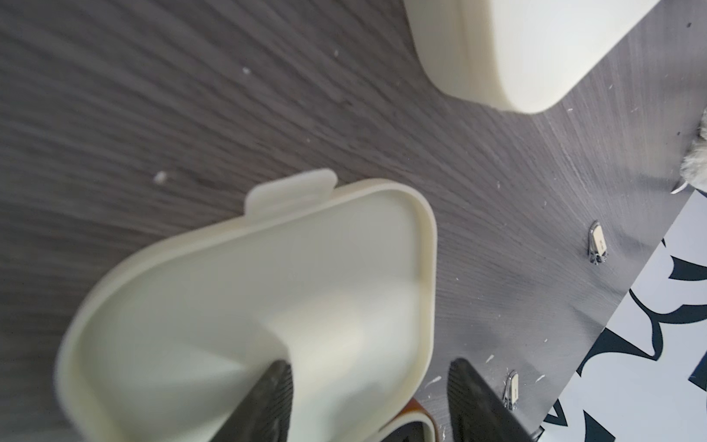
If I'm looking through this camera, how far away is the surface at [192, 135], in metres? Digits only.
0.062
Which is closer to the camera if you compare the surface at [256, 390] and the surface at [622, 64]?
surface at [256, 390]
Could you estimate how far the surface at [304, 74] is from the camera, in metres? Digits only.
0.069
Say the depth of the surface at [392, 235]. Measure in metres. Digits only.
0.107
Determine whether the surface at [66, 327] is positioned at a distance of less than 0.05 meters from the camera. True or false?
False.
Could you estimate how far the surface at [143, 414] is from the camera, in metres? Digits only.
0.081
